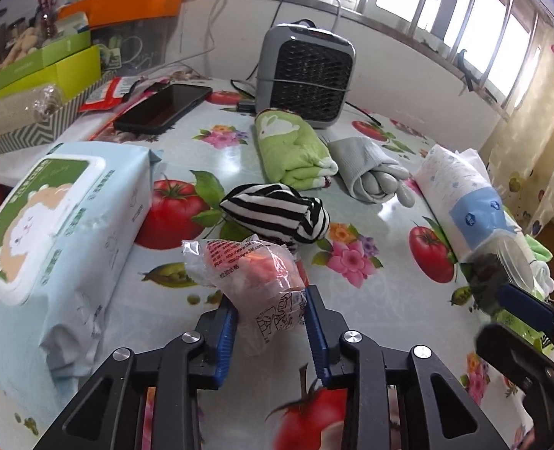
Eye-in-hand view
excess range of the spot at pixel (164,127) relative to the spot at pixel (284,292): 124 mm
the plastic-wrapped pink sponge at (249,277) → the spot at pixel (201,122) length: 228 mm
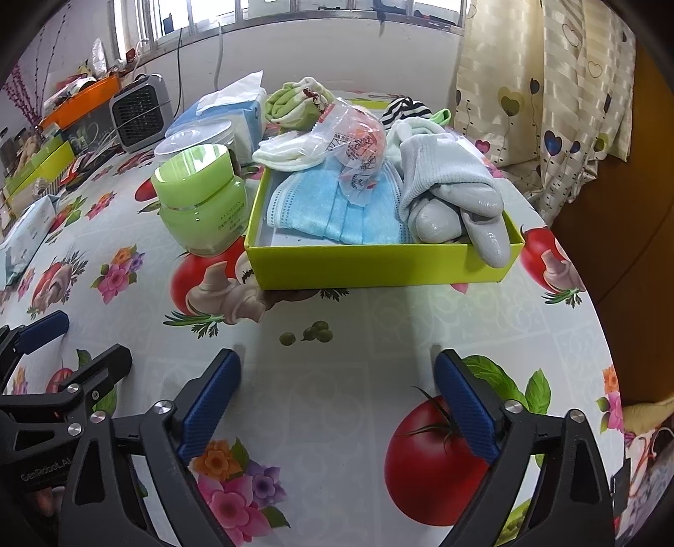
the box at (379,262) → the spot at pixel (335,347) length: 46 mm
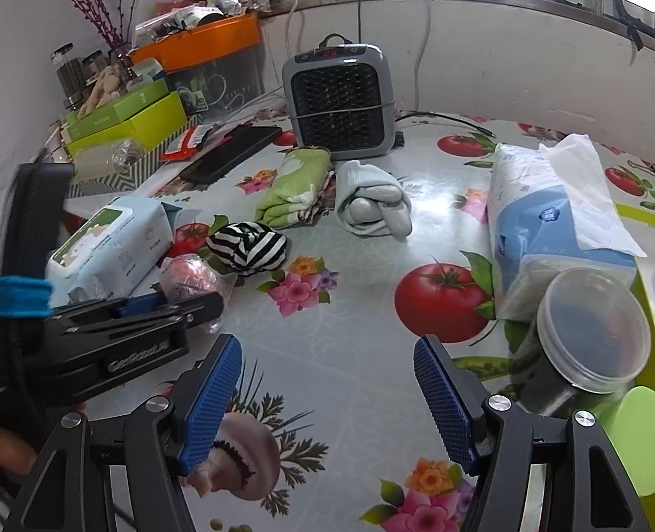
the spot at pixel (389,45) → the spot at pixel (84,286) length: 613 mm
